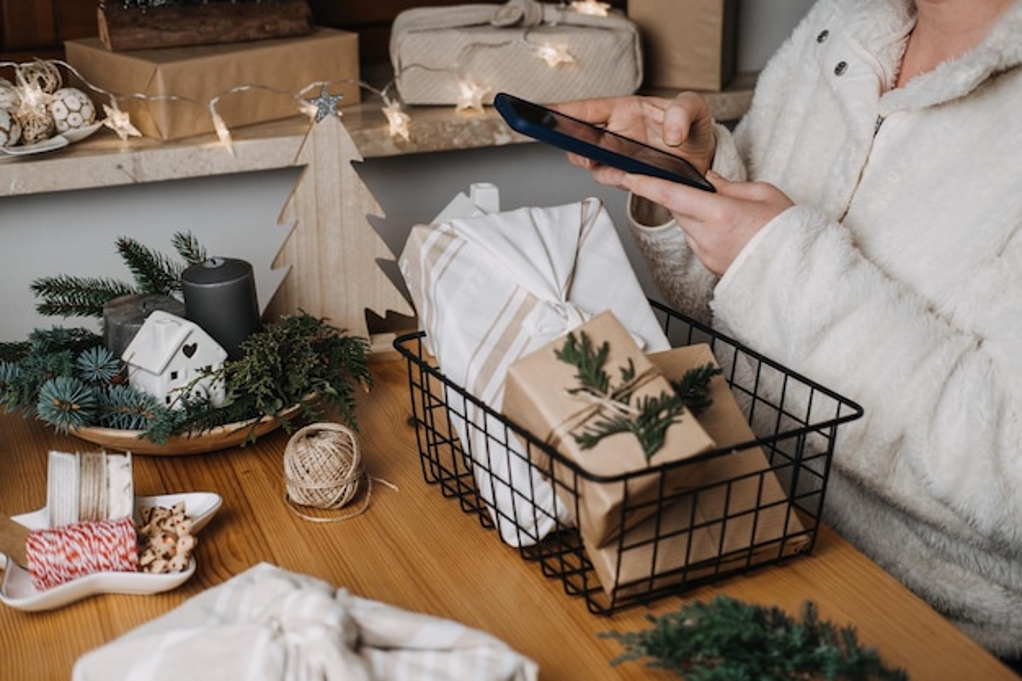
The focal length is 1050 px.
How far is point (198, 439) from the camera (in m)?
1.070
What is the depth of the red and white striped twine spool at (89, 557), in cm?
87.0
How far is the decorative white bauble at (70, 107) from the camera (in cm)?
143.0
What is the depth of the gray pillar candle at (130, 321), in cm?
113.2
